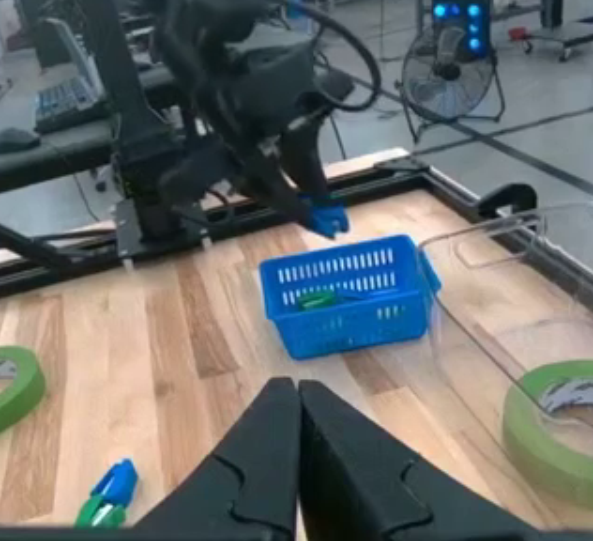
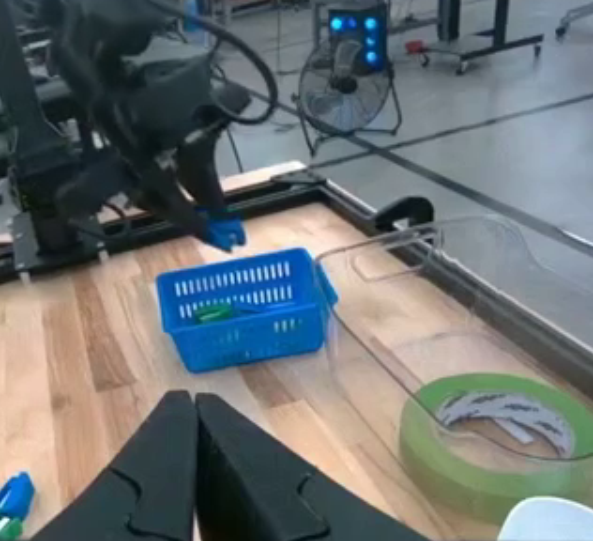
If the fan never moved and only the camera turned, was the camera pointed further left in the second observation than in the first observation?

no

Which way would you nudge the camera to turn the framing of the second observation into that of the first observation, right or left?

left

